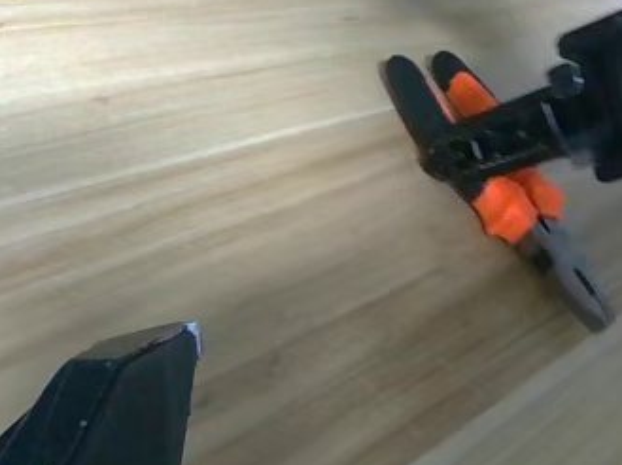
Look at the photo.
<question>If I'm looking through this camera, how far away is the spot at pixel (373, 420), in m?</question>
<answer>The spot at pixel (373, 420) sits about 0.251 m away.</answer>
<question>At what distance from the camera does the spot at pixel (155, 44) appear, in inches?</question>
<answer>Estimated at 12.2 in.</answer>
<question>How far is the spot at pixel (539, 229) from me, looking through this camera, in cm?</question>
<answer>It's about 32.1 cm away.</answer>
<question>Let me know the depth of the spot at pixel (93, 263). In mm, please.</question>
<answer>Estimated at 245 mm.</answer>
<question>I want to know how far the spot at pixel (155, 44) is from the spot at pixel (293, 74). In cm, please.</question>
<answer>Roughly 6.0 cm.</answer>
